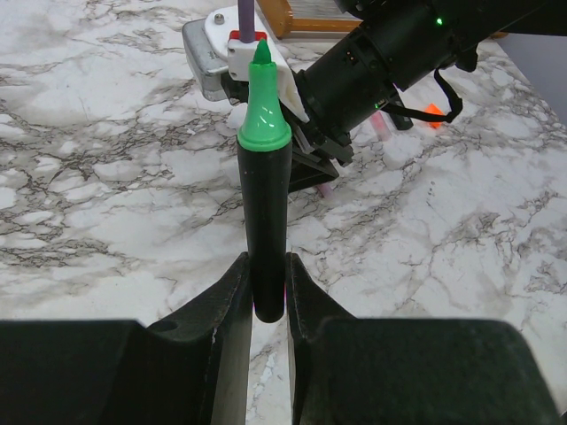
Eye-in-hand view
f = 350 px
depth of the black green-tipped pen:
96 mm
required jaw opening for the black green-tipped pen:
14 mm
